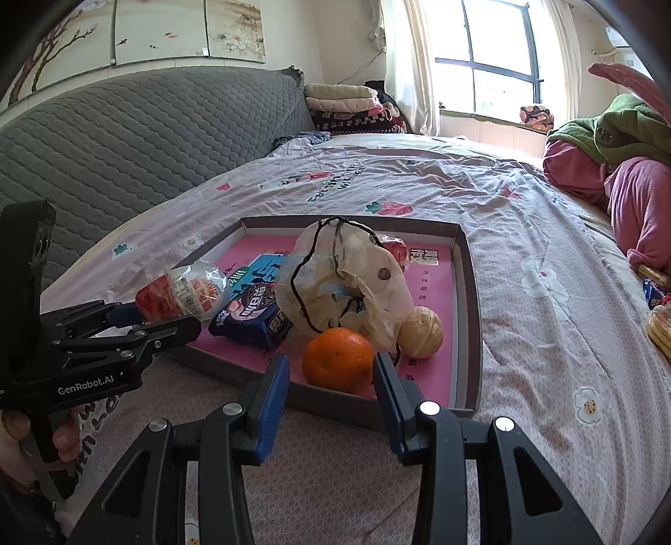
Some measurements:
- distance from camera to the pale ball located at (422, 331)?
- 146 mm
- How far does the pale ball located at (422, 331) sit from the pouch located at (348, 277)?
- 56 mm
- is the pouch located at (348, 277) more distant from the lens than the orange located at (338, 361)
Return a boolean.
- True
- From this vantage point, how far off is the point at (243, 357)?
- 181 mm
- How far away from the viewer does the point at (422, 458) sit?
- 62 mm
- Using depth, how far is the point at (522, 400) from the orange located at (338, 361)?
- 128 mm
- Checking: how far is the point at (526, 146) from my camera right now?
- 1778 mm
